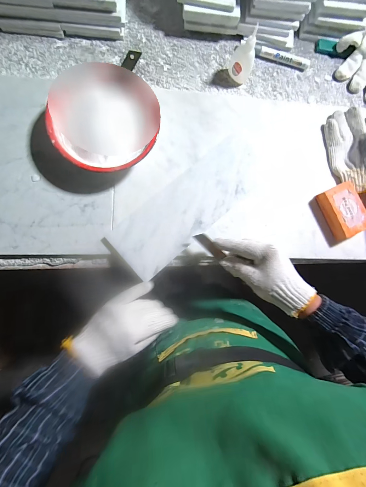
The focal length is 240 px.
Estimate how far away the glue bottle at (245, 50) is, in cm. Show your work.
Endpoints: (256, 24), (241, 84)
Physical span ≈ 11.0 cm
Span in the image = √((256 − 241)² + (84 − 24)²) = 62 px
Depth = focal length × physical span ÷ span in the image = 240 × 11.0 ÷ 62 = 42.6 cm
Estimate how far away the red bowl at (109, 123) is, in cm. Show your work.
Endpoints: (45, 117), (160, 117)
Physical span ≈ 18.4 cm
Span in the image = 160 − 45 = 115 px
Depth = focal length × physical span ÷ span in the image = 240 × 18.4 ÷ 115 = 38.4 cm
